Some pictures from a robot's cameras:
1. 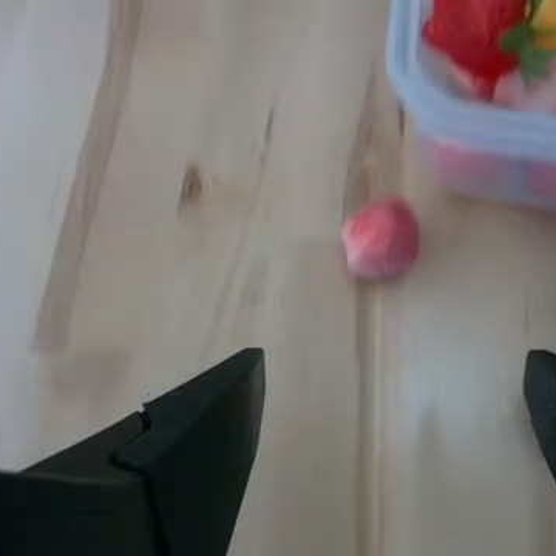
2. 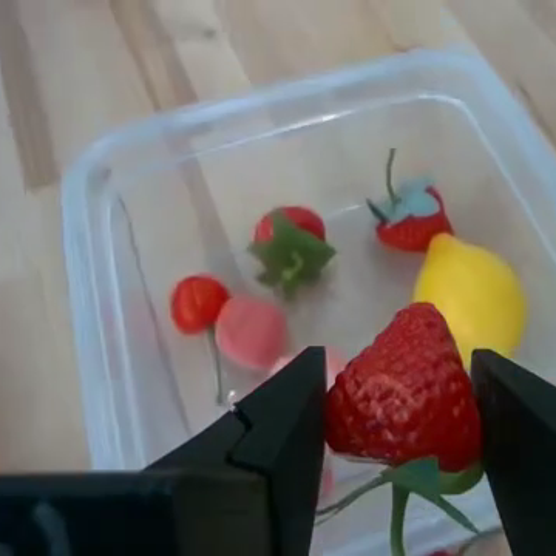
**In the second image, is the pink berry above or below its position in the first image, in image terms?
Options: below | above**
below

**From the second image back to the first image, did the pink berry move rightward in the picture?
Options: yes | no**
yes

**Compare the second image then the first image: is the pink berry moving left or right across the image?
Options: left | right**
right

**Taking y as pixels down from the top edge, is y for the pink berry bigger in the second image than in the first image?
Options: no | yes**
yes

